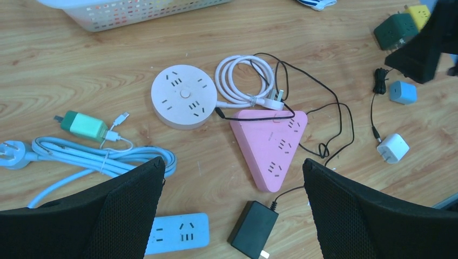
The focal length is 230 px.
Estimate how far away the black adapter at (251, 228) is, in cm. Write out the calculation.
True span: about 4.8 cm
Endpoints: (237, 221), (268, 236)
Span in the image = sqrt((268 - 237)^2 + (236 - 221)^2) = 34 px
Distance = focal length * true span / span in the image = 230 * 4.8 / 34 = 32.5 cm
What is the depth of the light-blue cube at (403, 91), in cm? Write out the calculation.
True span: about 4.3 cm
Endpoints: (400, 102), (406, 83)
Span in the image = sqrt((406 - 400)^2 + (102 - 83)^2) = 20 px
Distance = focal length * true span / span in the image = 230 * 4.3 / 20 = 49.5 cm
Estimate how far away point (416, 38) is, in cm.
29.7
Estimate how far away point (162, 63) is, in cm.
39.3
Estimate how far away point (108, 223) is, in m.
0.08
